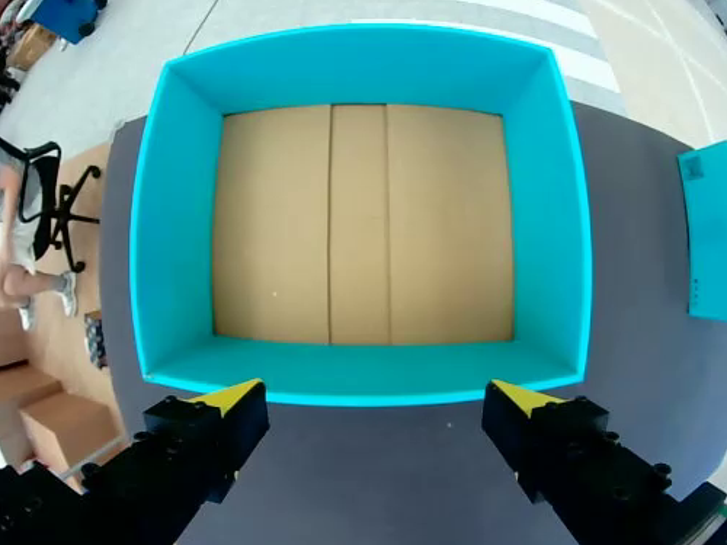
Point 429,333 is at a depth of 13.0 in.
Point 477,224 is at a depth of 12.9 in.
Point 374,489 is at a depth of 13.5 in.
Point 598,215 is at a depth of 12.8 in.
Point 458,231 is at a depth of 12.9 in.
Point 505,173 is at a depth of 12.7 in.
